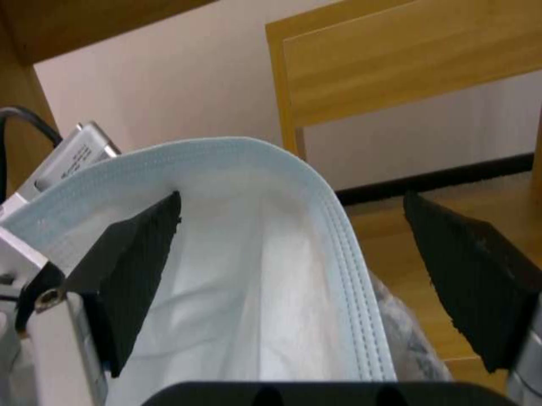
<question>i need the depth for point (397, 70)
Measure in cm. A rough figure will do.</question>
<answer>Roughly 30cm from the viewpoint.</answer>
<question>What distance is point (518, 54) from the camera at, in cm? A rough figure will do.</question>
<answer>Estimated at 28cm.</answer>
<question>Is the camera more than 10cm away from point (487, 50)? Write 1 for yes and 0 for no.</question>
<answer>1</answer>
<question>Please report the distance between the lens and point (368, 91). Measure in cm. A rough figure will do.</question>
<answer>About 30cm.</answer>
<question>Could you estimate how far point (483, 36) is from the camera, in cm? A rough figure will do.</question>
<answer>28cm from the camera.</answer>
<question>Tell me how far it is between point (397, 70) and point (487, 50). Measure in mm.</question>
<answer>My estimate is 88mm.</answer>
